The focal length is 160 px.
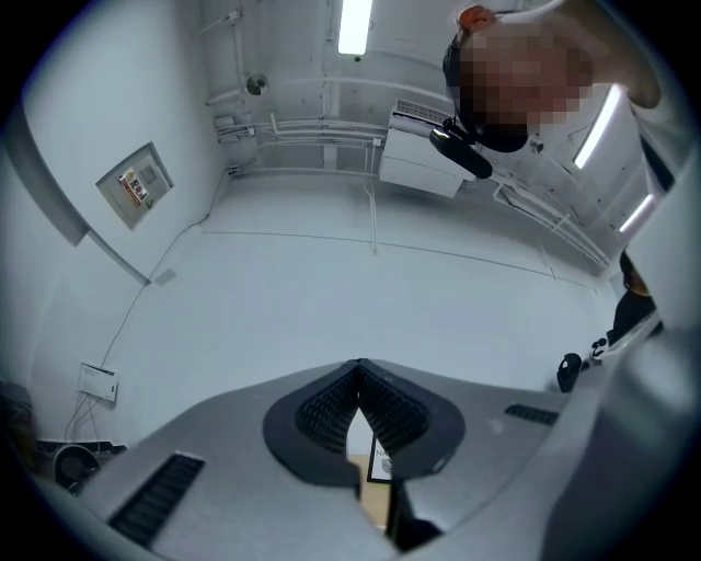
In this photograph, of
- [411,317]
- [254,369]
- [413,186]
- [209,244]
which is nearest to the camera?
[254,369]

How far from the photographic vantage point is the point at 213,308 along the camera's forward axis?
911mm

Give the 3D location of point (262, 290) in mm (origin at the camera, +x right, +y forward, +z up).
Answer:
(-596, 1016, -70)

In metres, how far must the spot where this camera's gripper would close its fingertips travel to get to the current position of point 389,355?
0.878

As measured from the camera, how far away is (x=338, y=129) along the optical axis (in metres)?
1.293

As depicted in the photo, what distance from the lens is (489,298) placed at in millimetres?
1122

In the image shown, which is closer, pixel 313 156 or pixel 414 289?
pixel 414 289

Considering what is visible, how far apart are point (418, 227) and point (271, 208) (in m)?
1.438

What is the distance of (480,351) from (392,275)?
0.813 m

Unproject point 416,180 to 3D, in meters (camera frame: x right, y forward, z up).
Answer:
(0.646, 1.452, 1.007)

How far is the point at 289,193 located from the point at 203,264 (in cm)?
109.9

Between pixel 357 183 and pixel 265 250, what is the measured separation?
4.189 feet

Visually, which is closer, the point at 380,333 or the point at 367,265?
the point at 380,333

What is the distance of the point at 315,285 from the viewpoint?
42.20 inches

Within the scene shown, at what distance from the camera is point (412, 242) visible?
1.351m

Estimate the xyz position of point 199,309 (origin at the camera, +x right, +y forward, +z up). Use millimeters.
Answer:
(-1046, 891, -200)

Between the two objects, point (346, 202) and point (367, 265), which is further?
point (346, 202)

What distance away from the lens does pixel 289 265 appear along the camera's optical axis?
3.724 feet

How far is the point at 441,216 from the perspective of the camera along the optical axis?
5.251 ft

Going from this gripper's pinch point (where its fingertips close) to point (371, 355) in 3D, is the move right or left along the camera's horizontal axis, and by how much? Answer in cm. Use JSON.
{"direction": "right", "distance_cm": 10.1}

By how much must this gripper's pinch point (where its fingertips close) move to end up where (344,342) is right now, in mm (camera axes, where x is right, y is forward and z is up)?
(-52, 790, -297)

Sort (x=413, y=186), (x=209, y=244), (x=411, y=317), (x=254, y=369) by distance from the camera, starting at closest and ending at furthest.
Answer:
(x=254, y=369) < (x=411, y=317) < (x=209, y=244) < (x=413, y=186)

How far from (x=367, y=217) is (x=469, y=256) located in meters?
1.016

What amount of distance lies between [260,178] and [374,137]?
139.4 centimetres

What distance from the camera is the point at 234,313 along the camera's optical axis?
91.4 centimetres

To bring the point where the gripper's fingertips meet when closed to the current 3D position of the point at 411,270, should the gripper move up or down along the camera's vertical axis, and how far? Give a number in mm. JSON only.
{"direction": "up", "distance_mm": 131}

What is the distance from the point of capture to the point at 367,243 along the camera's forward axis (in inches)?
51.09
